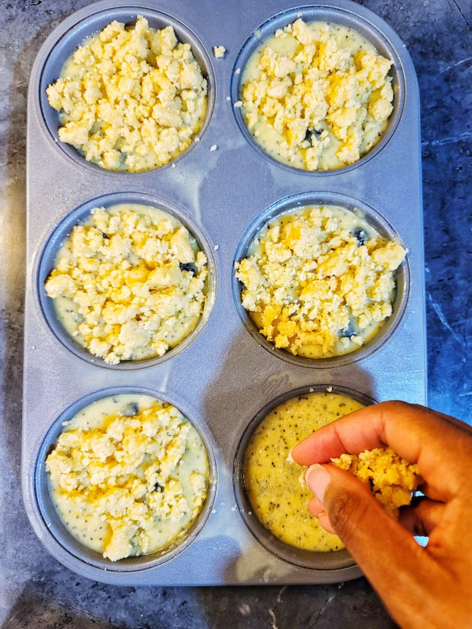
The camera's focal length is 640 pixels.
Operator: What's the depth of the muffin pan cavity at pixel x=64, y=532 in this frame, in millimeters? A rough figure will do. Return JSON.
Robot: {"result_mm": 268}
Operator: So how far away from us is the muffin batter at pixel x=319, y=281 in this picture, in millimeters? A rough figure will do. Return JSON.
Robot: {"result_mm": 267}
Operator: Straight-line distance, the muffin pan cavity at pixel x=64, y=532 to the muffin batter at pixel x=319, y=281, in millimeters? A rough figure will do. Return JSON.
Robot: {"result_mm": 149}
Operator: Along the viewing direction, how far away is the surface at x=233, y=300, in millimeters? A rough figure will do. Return JSON.
Robot: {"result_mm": 269}
Operator: What is the depth value of the surface at x=11, y=398, in millimeters? A rough figure will do. Return JSON.
Robot: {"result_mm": 296}
Operator: Estimate the distance from the camera to the surface at x=339, y=314. In millimeters, please. A rough figure will do. Return JSON.
Robot: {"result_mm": 267}
